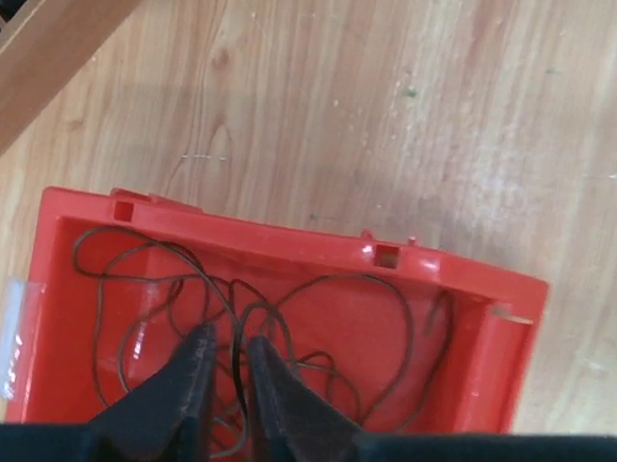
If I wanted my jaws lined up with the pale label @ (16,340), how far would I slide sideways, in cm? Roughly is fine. left 8 cm
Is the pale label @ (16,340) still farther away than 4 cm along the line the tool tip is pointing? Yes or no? no
